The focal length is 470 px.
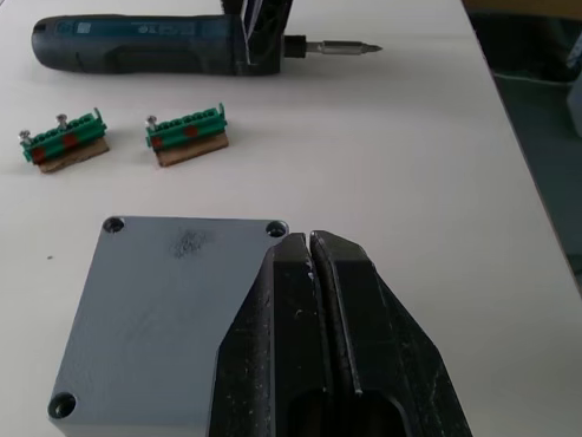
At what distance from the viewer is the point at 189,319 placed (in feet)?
0.512

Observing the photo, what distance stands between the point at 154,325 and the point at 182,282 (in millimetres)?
18

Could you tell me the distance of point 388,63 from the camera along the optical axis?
1.101 feet

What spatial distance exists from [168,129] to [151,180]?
3.1 centimetres

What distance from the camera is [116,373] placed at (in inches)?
5.62

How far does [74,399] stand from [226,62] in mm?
229

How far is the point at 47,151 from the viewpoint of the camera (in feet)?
0.859

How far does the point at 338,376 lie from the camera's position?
62 millimetres

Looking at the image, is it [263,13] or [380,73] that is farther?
[380,73]

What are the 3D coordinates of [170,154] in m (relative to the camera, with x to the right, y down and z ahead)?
(-0.071, -0.038, 0.272)

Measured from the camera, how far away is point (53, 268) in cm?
22.8

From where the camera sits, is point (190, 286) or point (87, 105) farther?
point (87, 105)

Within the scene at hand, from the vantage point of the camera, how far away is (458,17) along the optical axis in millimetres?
378

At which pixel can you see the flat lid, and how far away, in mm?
(168,307), 158 mm

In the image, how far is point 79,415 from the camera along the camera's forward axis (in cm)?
13.4

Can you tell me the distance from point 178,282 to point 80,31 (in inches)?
8.71

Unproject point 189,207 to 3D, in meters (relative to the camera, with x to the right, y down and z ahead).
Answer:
(-0.056, -0.006, 0.255)

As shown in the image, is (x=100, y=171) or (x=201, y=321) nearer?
(x=201, y=321)
